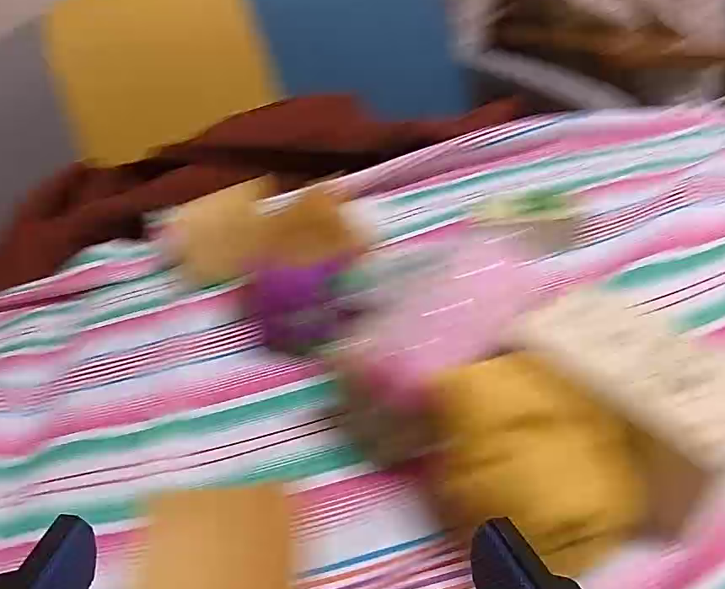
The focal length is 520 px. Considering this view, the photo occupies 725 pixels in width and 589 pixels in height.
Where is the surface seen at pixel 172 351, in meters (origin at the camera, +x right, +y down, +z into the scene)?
(-0.114, 0.033, 0.297)

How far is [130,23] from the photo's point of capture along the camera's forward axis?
0.824m

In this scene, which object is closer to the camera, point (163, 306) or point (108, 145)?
point (163, 306)

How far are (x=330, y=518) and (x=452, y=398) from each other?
0.237 ft

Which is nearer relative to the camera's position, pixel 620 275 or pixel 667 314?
pixel 667 314

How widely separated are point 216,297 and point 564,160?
0.326 m

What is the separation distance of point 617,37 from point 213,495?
1.161 meters

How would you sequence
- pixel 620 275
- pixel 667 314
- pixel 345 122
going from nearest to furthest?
pixel 667 314
pixel 620 275
pixel 345 122

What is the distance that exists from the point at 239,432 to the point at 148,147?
0.827m

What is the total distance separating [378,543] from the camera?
0.578ft

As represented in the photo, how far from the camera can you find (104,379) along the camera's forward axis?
0.285 meters

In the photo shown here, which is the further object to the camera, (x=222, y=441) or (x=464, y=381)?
(x=222, y=441)

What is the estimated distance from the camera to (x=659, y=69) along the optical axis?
886mm

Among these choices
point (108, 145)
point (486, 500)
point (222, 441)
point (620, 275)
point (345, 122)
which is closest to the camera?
point (486, 500)

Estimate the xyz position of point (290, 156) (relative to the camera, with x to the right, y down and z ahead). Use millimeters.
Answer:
(-74, -151, 548)

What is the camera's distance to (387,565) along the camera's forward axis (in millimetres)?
168

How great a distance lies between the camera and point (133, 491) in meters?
0.210

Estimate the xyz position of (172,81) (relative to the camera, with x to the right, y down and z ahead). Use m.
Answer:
(-0.334, -0.411, 0.870)

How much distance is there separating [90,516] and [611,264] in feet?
1.069

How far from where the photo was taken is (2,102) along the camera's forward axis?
32.17 inches

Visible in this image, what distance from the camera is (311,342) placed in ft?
0.896

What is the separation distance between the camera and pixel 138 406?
259 millimetres

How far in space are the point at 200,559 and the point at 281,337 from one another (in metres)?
0.148
